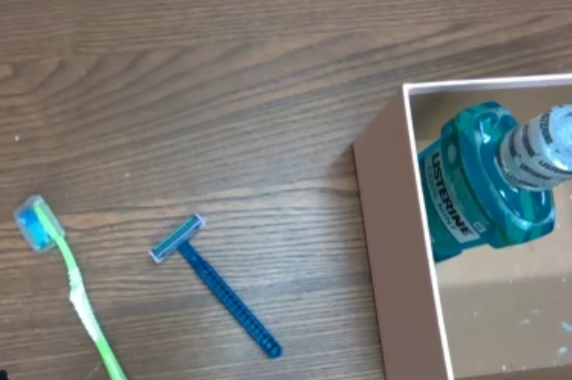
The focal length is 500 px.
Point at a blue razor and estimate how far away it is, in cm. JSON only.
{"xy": [177, 242], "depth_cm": 34.5}
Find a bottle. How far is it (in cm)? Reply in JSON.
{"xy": [494, 164], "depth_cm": 24.4}
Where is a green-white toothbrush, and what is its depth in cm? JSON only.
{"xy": [37, 221], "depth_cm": 34.9}
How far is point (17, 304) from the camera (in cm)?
34.5
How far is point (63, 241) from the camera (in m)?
0.348
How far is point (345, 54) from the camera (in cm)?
39.9
